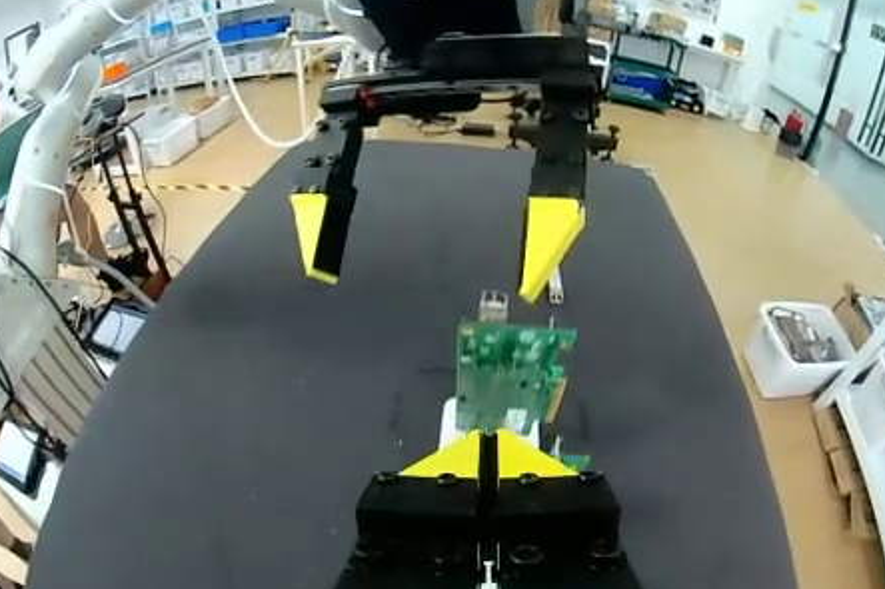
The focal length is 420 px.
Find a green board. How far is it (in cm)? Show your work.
Location: (512, 366)
Edge pixels: (458, 375), (566, 379)
Apparent size = sqrt((566 - 458)^2 + (379 - 375)^2) = 108 px
Actual size: about 6.6 cm
Depth = focal length * actual size / apparent size = 420 * 6.6 / 108 = 25.7 cm
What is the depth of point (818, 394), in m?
1.26
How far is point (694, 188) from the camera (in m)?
2.36
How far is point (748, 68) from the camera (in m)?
3.50
